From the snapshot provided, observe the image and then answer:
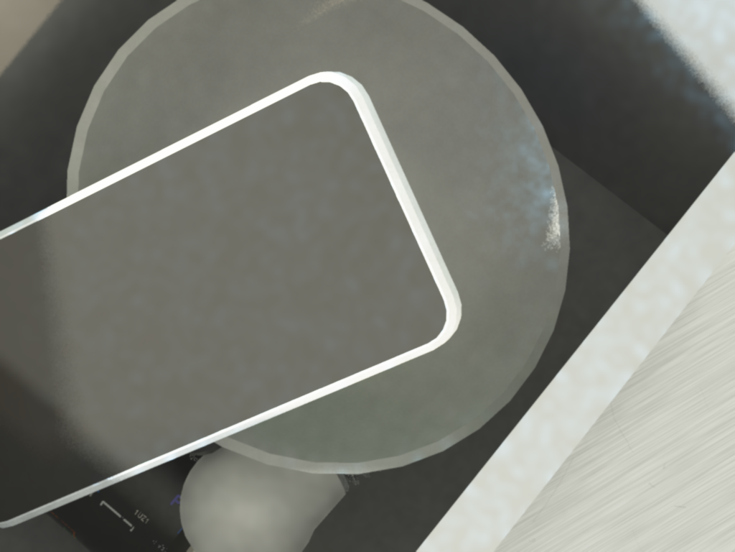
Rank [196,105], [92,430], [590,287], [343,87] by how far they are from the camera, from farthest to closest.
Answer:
[590,287]
[196,105]
[92,430]
[343,87]

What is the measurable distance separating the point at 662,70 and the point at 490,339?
0.105m

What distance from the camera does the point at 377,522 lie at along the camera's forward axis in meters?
0.563

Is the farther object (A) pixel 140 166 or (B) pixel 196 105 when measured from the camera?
(B) pixel 196 105

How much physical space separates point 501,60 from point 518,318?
147 mm

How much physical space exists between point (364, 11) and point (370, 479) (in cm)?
19.1

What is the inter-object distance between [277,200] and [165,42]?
86 mm

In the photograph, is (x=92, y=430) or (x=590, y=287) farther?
(x=590, y=287)

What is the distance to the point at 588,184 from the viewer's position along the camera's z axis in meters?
0.596

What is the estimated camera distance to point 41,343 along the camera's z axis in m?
0.396

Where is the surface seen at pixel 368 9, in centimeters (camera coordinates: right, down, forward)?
(0.0, -8.0, 45.5)

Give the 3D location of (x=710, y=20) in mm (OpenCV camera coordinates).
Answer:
(98, -73, 434)

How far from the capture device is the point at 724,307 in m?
0.587

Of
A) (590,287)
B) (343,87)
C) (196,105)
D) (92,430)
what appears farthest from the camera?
(590,287)

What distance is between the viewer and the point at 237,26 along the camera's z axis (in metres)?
0.447

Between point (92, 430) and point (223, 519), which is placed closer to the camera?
point (92, 430)

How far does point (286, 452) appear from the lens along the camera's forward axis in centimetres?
41.2

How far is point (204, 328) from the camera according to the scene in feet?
1.253

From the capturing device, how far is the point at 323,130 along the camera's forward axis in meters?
0.364

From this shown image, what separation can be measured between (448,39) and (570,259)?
0.156 meters

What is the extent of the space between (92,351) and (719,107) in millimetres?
211

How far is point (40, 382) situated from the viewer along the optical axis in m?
0.398

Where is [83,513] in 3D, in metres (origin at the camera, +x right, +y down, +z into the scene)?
(-0.095, 0.079, 0.507)
